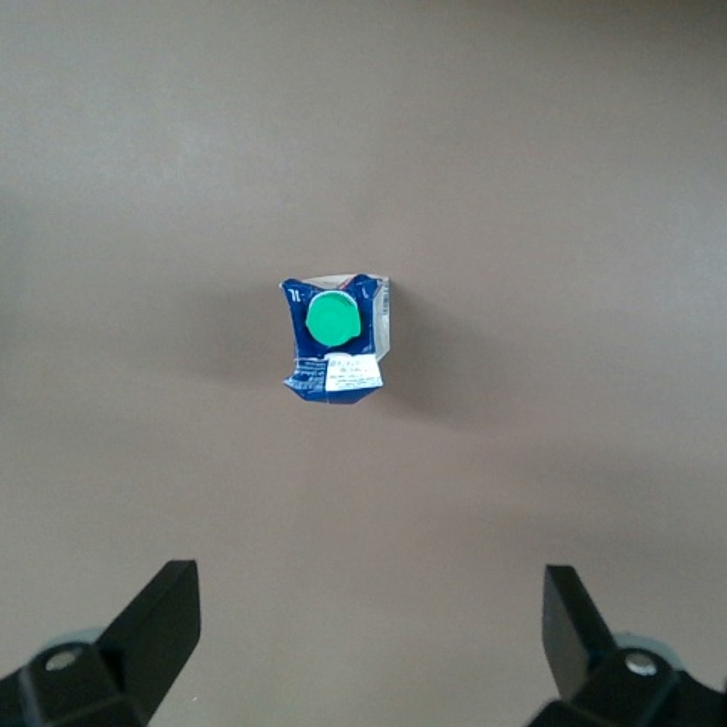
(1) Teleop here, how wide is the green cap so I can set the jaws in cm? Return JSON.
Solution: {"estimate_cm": 3.3}
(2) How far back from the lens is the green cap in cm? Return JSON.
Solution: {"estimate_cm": 35.9}
